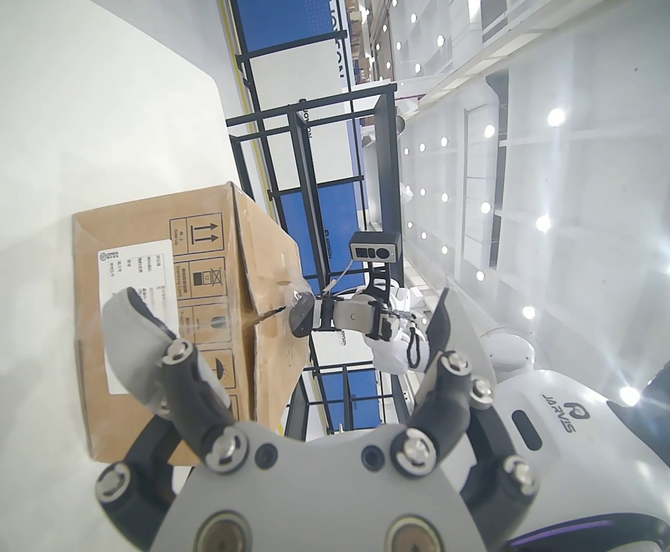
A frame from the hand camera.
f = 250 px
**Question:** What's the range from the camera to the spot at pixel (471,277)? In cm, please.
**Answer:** 524.1 cm

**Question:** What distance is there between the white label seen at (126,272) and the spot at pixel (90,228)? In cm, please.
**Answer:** 5.6 cm

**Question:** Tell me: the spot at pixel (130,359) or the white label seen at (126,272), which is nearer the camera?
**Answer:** the spot at pixel (130,359)

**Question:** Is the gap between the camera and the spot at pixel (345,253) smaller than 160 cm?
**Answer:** nope

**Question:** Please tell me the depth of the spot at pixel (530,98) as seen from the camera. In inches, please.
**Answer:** 137.3 in

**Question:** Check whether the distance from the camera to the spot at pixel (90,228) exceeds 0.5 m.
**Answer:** nope

